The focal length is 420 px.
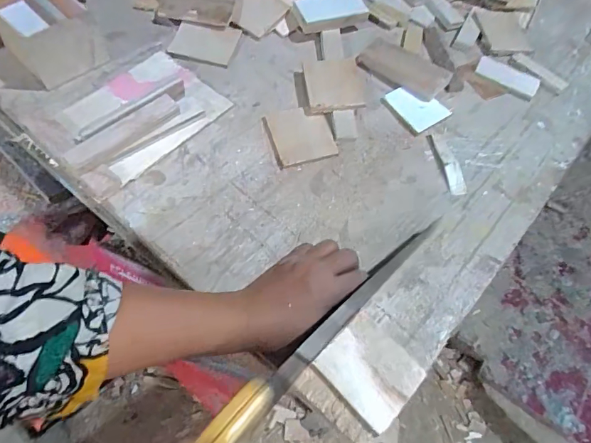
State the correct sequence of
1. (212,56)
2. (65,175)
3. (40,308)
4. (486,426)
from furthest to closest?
(486,426)
(212,56)
(65,175)
(40,308)

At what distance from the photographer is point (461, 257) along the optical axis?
0.460 metres

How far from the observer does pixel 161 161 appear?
0.486 m

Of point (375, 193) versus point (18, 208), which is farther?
point (18, 208)

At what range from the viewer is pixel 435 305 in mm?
432

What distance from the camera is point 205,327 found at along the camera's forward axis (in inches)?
13.57

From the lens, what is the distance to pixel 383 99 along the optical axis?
1.840 ft

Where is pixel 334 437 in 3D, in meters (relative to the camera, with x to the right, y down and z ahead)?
(0.092, 0.509, 0.986)

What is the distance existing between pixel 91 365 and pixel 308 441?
817 millimetres

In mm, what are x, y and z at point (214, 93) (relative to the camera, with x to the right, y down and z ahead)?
(-106, -167, 546)

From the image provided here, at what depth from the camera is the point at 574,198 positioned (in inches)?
49.06

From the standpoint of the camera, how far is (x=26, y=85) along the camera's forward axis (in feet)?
1.728

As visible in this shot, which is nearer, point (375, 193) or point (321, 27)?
point (375, 193)

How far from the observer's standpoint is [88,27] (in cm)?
49.8

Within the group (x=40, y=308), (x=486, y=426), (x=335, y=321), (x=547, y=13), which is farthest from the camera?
(x=486, y=426)

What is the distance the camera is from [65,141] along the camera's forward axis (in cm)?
46.6

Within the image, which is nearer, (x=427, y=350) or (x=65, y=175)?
(x=427, y=350)

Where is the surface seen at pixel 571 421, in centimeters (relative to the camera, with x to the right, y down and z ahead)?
(60.8, 44.0, 92.7)

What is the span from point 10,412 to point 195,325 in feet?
0.438

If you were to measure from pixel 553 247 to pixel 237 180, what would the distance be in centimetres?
104.2

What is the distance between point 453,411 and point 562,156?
0.726 m

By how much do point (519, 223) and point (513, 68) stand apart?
266 millimetres

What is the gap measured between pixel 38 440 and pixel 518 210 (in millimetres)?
1089
